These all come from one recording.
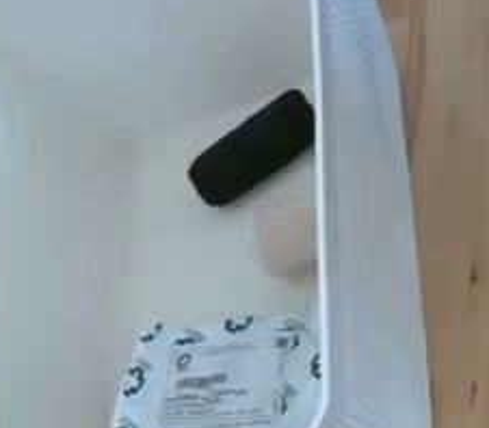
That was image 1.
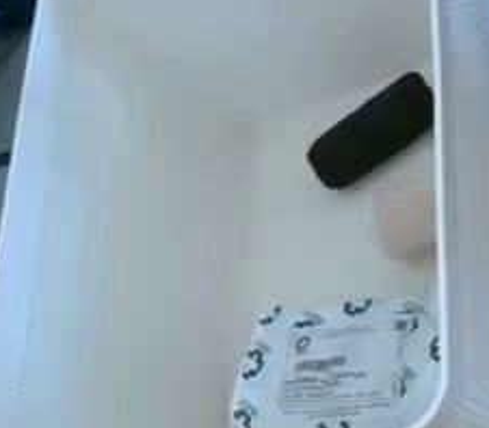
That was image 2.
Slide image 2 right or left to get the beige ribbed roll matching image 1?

left

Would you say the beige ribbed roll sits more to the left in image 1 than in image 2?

yes

